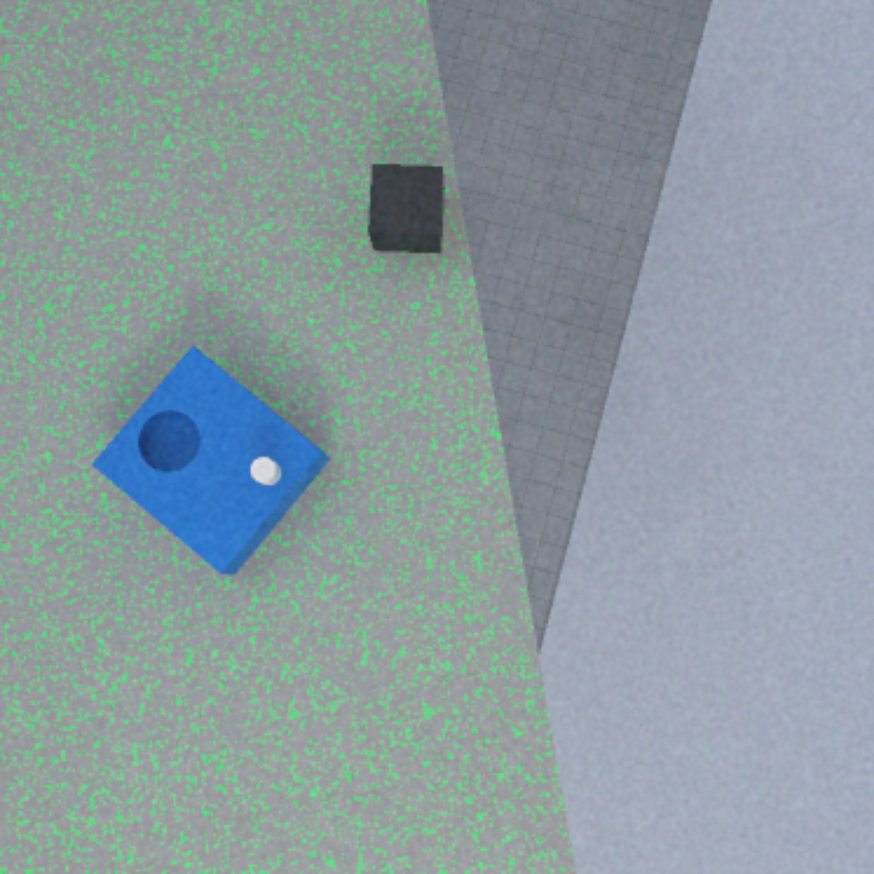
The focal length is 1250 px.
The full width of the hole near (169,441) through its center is 2.8 cm.
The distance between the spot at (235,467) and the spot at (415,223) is 14.0 cm.
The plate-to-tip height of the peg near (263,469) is 1.5 cm.
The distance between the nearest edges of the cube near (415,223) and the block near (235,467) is 9.2 cm.
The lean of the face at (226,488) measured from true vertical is 90 deg.
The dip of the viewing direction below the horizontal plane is 83 deg.
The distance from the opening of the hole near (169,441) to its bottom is 1.7 cm.
